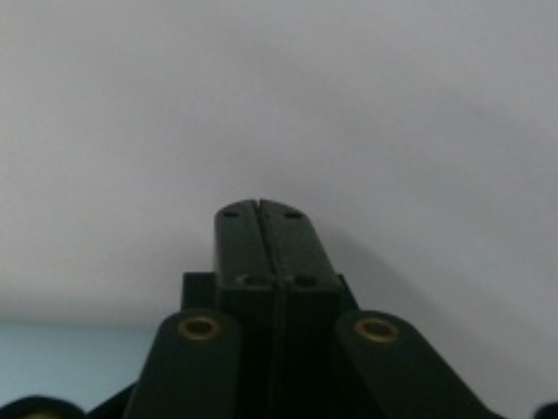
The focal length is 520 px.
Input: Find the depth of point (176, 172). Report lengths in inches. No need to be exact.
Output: around 5 in
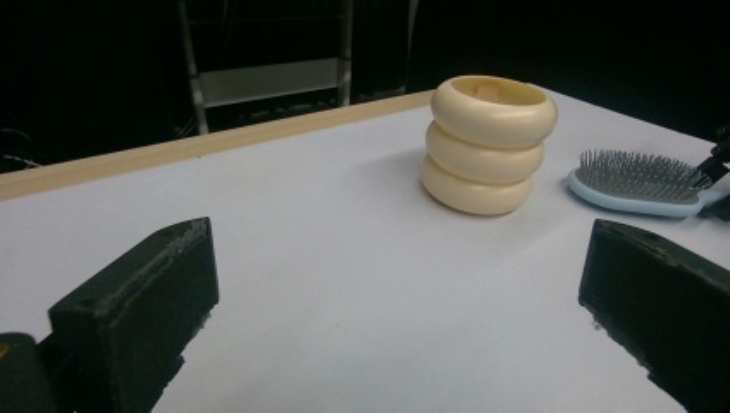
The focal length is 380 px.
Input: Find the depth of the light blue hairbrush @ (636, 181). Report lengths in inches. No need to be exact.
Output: around 14 in
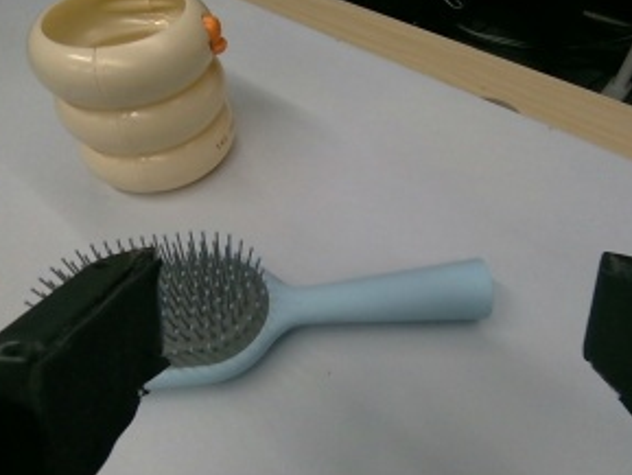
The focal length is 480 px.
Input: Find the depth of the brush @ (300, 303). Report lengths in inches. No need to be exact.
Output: around 9 in
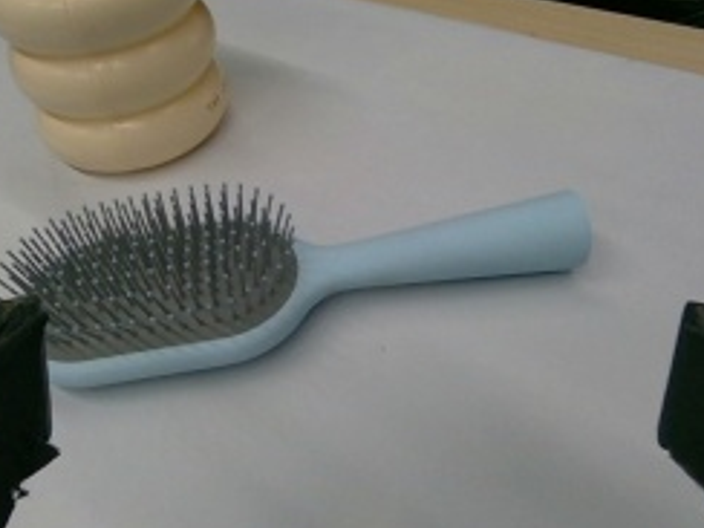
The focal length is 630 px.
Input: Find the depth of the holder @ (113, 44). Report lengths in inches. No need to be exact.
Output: around 10 in
